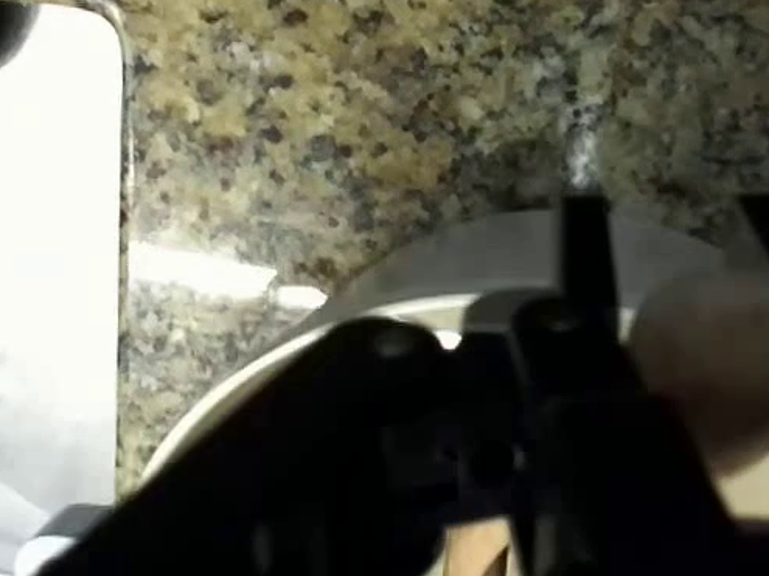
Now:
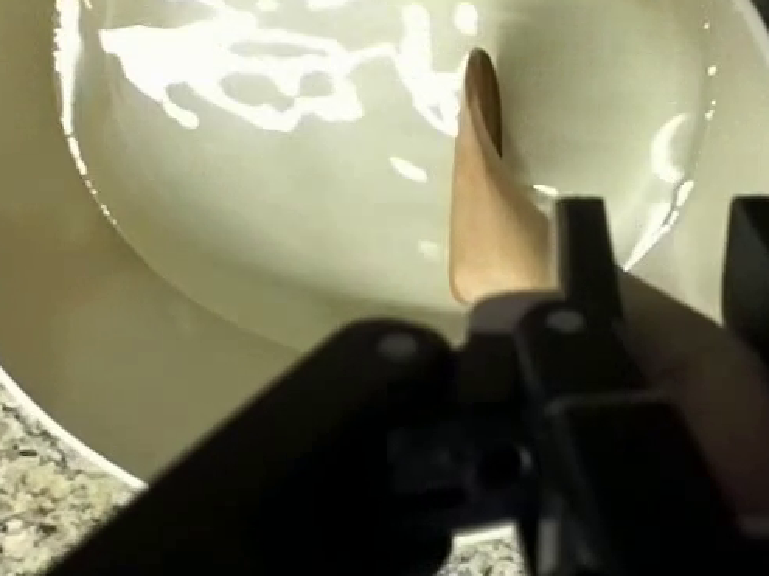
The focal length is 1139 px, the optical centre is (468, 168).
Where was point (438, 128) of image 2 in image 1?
hidden
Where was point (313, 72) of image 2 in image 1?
hidden
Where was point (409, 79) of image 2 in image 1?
hidden
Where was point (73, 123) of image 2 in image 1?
hidden
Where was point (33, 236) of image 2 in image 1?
out of view
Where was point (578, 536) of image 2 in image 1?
on the gripper
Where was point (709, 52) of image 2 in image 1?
out of view
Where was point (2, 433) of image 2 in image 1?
out of view
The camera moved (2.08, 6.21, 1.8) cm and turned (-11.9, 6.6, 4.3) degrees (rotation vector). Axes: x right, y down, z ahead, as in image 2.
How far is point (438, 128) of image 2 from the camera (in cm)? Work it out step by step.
Match in image 1: hidden, so can't triangulate
Depth by eye ≈ 40.4 cm
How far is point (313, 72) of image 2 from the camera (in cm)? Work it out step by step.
Match in image 1: hidden, so can't triangulate
Depth by eye ≈ 39.8 cm
